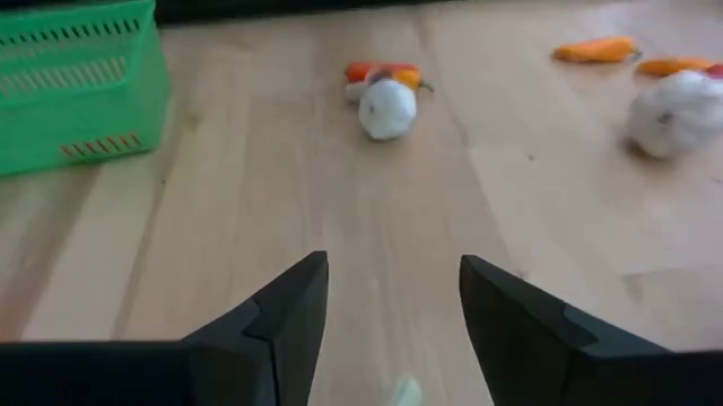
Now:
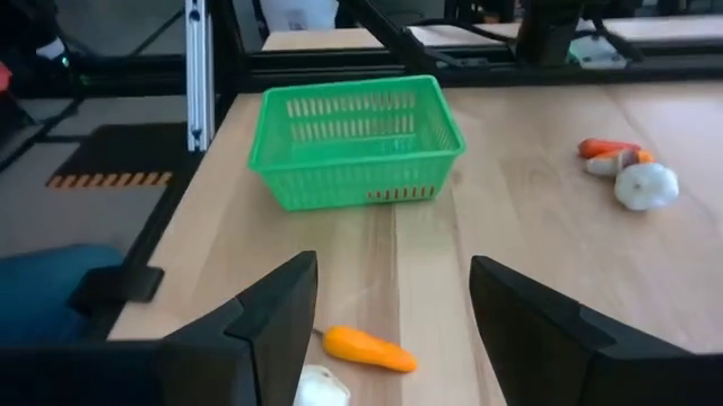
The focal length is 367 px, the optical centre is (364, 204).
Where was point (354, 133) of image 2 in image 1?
[86, 81]
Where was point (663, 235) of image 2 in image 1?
[404, 164]
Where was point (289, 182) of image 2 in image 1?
out of view
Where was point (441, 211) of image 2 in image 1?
[156, 163]
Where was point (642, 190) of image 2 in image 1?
[375, 114]
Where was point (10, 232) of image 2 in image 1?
out of view
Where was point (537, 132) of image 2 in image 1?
[313, 61]
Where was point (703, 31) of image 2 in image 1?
out of view
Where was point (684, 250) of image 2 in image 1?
[419, 180]
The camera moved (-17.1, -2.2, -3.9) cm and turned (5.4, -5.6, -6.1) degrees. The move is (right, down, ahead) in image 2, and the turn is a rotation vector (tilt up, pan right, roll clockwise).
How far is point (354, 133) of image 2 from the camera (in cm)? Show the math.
In image 1: (86, 81)
Lens distortion: small
Corrected for the turn = (86, 81) rotated by (-5.4, 5.6, 6.1) degrees = (157, 101)
Shift in x = 157 − 354 = -197 px
Pixels from centre = 157 − 364 = -207 px
Depth = (focal length × move right − pixels from centre × move ahead) / shift = (367 × (-17.1) − (-207) × (-3.9)) / (-197) = (-6275.7 − 807.3) / (-197) = -7083 / (-197) = 36.0 cm
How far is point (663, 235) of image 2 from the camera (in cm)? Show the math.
In image 1: (404, 164)
Lens distortion: small
Corrected for the turn = (404, 164) rotated by (-5.4, 5.6, 6.1) degrees = (443, 205)
Shift in x = 443 − 663 = -220 px
Pixels from centre = 443 − 364 = 79 px
Depth = (focal length × move right − pixels from centre × move ahead) / shift = (367 × (-17.1) − 79 × (-3.9)) / (-220) = (-6275.7 − (-308.1)) / (-220) = -5967.6 / (-220) = 27.1 cm
